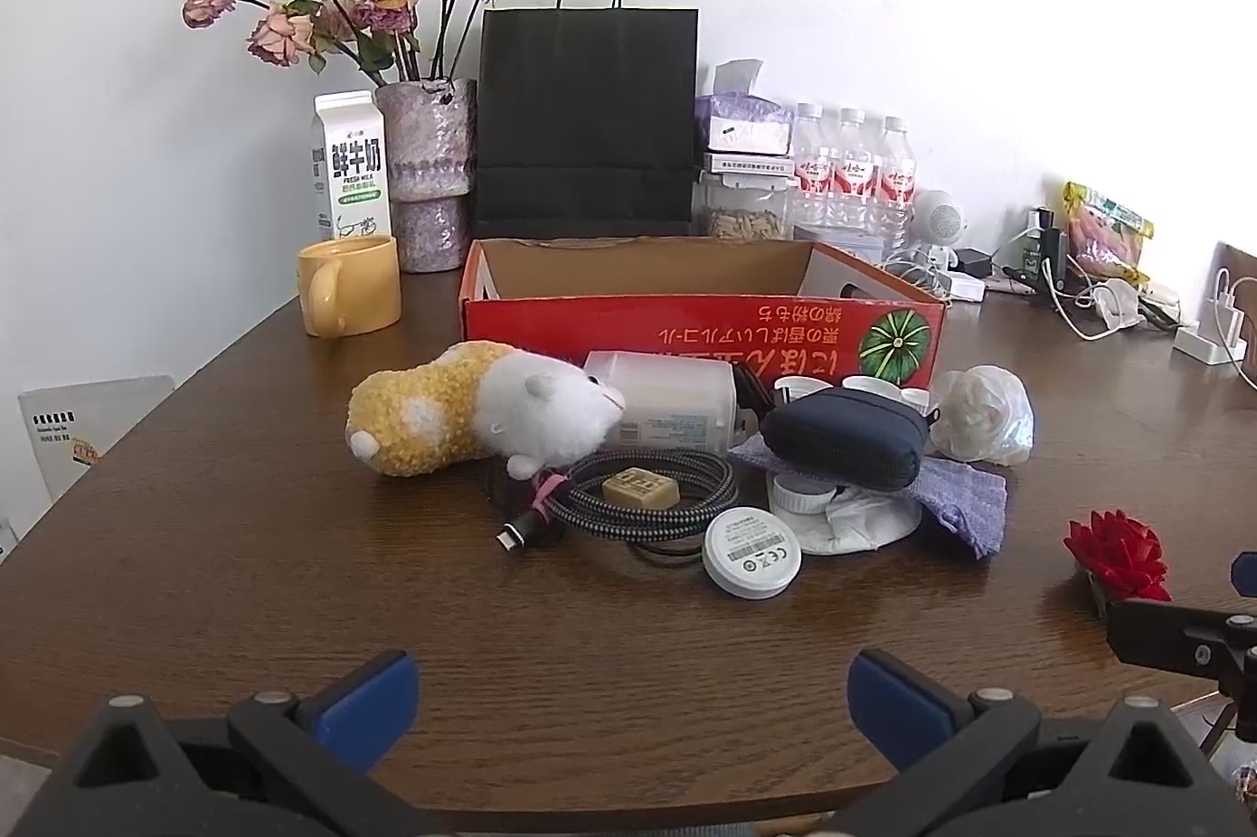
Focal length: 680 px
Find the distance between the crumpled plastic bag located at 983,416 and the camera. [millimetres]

About 343 millimetres.

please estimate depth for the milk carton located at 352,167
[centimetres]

About 64.0 centimetres.

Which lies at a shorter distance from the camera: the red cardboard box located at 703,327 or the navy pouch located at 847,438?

The navy pouch.

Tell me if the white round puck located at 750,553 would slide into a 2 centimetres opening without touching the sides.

No.

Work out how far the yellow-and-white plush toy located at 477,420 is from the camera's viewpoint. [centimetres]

About 31.5 centimetres.

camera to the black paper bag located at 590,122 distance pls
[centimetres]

About 69.1 centimetres.

